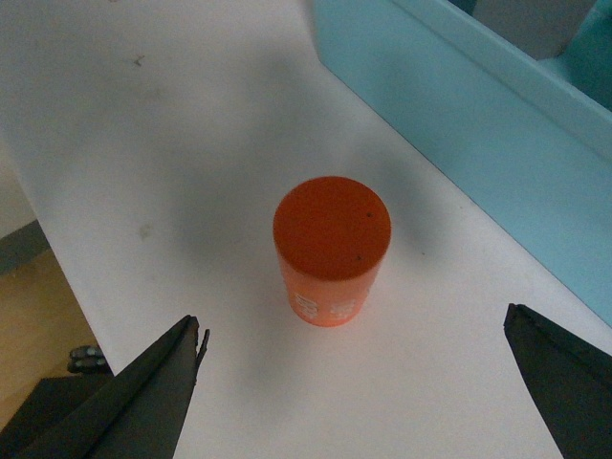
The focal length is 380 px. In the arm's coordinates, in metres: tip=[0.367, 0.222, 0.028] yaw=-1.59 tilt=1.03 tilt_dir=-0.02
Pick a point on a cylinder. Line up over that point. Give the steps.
Cylinder: at (332, 247)
Spot straight below the gripper: (319, 379)
Offset right in the image ≈ 0.001 m
Offset up in the image ≈ 0.035 m
Image right, in the arm's axes = (cos(yaw), sin(yaw)) = (cos(-1.59), sin(-1.59)) = (-0.019, -1.000)
Image up, in the arm's axes = (-sin(yaw), cos(yaw)) = (1.000, -0.019)
Move = offset right × image right + offset up × image up = 0.001 × (-0.019, -1.000) + 0.035 × (1.000, -0.019) = (0.035, -0.002) m
Target = tip + move = (0.367, 0.222) + (0.035, -0.002) = (0.402, 0.220) m
Distance to move = √(0.035² + (-0.002)²) = 0.035 m
Lined up before moving (within 0.02 m)? 0.035 ≥ 0.02, so no
